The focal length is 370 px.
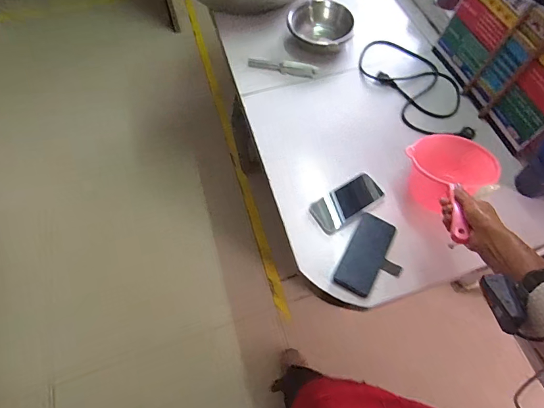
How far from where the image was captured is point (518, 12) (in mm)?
753

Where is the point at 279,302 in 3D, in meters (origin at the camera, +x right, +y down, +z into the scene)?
(0.035, 0.365, 1.442)

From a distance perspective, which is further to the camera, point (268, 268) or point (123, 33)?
point (123, 33)

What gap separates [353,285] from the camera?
2.426 ft

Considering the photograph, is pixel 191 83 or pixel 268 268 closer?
pixel 268 268

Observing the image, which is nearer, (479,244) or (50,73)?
(479,244)

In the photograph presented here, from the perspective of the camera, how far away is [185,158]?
1985 millimetres

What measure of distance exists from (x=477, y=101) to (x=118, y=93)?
1.897 m

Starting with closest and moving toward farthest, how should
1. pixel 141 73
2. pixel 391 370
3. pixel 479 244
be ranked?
1. pixel 479 244
2. pixel 391 370
3. pixel 141 73

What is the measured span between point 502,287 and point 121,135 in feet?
6.680

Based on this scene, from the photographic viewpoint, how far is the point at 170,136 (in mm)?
2084

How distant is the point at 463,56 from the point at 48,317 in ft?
5.576

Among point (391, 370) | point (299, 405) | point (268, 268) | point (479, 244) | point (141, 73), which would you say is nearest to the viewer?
point (479, 244)

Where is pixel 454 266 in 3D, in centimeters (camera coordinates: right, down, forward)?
(37.4, 12.4, 74.6)

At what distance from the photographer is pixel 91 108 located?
2.060 metres

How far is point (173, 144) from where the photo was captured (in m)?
2.059

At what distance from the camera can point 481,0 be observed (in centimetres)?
83.0

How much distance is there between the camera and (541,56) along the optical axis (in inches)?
28.77

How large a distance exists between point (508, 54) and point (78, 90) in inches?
80.64

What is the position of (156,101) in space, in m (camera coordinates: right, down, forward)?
(-0.687, -0.623, 2.183)

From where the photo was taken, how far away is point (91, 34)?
201.4cm

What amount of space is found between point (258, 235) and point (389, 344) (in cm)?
63.9

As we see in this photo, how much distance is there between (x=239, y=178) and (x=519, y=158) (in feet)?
3.614
